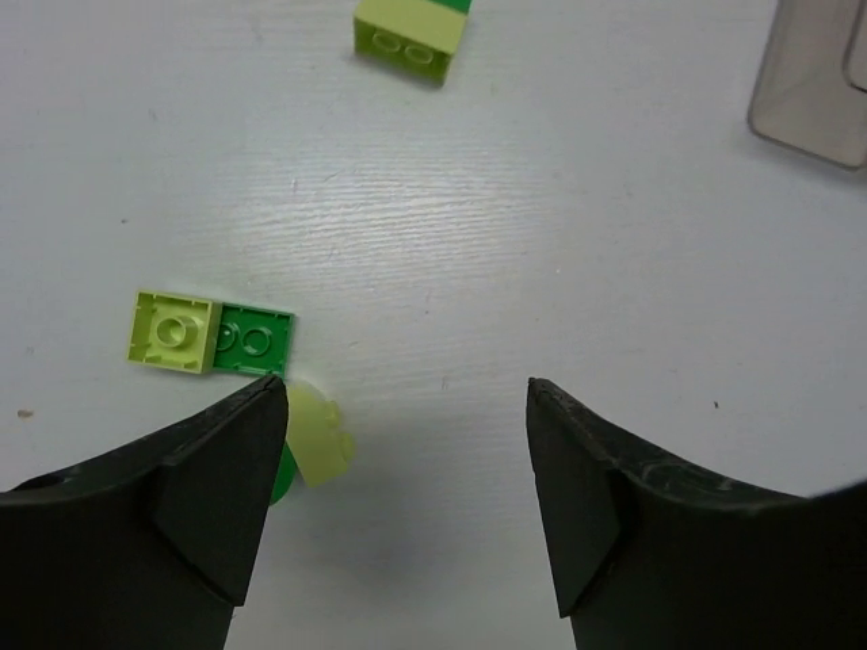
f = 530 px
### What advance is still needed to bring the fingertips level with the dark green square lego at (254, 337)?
It's 7.3 centimetres.

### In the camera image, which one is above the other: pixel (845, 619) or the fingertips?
In the camera image, the fingertips are above pixel (845, 619).

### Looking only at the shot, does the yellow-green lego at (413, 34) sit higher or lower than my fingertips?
In the shot, the yellow-green lego at (413, 34) appears higher than the fingertips.

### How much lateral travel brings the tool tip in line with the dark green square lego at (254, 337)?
Close to 7.5 centimetres to the left.

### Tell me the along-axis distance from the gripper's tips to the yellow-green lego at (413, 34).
16.7 centimetres from the fingertips.

